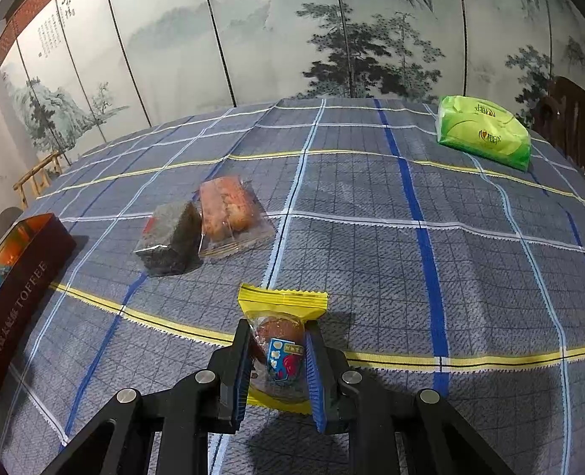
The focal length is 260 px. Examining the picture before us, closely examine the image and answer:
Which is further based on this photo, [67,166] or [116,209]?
[67,166]

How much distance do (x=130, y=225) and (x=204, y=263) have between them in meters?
0.128

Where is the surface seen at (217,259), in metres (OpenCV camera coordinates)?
(-0.055, 0.016, 0.184)

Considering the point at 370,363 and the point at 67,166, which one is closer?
the point at 370,363

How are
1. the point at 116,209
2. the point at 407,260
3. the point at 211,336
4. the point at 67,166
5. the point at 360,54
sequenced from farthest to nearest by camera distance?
the point at 67,166, the point at 360,54, the point at 116,209, the point at 407,260, the point at 211,336

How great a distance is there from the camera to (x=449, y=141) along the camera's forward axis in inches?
10.76

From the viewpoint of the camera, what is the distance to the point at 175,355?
0.429 feet

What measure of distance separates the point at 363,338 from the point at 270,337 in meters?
0.055

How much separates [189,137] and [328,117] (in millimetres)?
247

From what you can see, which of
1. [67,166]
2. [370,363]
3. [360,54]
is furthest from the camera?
[67,166]

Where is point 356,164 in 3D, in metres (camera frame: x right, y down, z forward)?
(0.067, -0.077, 0.260)

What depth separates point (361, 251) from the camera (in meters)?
0.172

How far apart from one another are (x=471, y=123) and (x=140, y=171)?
47.2 centimetres

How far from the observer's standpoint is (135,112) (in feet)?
3.580

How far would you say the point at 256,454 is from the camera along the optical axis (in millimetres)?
88

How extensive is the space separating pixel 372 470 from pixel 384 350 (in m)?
0.090

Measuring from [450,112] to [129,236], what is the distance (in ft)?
1.296

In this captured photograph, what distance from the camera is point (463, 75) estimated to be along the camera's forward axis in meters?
0.730

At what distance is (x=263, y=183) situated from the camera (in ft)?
0.828

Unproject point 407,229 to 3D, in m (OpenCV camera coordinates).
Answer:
(0.087, -0.007, 0.183)

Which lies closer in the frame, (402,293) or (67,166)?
(402,293)

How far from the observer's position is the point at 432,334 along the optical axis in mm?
122

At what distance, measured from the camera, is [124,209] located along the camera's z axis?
27.1 centimetres
